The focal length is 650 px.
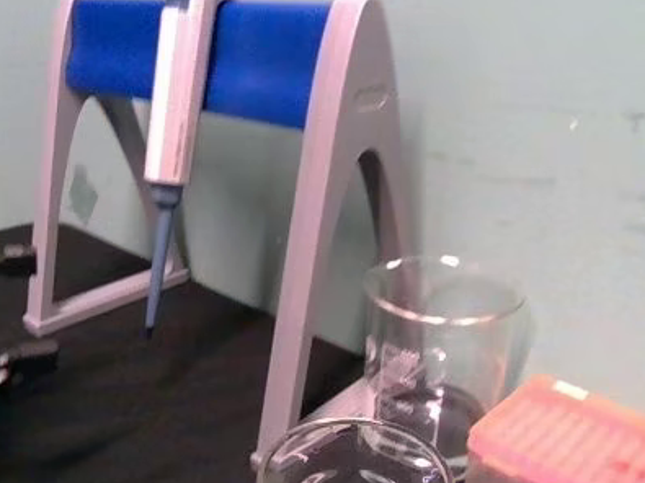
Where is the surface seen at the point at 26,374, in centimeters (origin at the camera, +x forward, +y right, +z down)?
(32.5, -15.3, 6.9)

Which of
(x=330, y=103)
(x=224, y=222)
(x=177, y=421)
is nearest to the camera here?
(x=330, y=103)

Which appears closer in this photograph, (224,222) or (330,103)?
(330,103)

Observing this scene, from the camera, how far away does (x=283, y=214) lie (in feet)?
1.818

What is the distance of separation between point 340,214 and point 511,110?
0.159 meters

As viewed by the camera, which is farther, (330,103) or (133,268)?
(133,268)

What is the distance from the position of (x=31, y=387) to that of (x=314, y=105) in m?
0.305

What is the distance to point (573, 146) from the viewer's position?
1.227 ft

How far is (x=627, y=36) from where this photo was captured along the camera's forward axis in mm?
341

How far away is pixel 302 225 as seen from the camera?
35.7 centimetres

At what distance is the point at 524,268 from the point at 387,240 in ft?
0.293

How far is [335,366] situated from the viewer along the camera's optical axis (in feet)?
1.671

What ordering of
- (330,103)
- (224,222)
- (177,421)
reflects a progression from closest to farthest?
(330,103), (177,421), (224,222)

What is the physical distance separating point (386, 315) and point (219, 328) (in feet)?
0.803

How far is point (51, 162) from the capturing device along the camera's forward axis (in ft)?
1.709

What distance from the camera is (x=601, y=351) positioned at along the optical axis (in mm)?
390

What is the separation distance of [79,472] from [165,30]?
0.274 m

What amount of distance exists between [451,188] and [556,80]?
96mm

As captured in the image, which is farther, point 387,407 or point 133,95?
point 133,95

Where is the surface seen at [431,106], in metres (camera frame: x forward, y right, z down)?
(0.429, 0.072, -0.087)

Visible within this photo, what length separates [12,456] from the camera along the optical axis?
0.397 metres

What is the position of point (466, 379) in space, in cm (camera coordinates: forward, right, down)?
(36.0, 8.1, 7.8)

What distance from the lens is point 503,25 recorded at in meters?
0.385
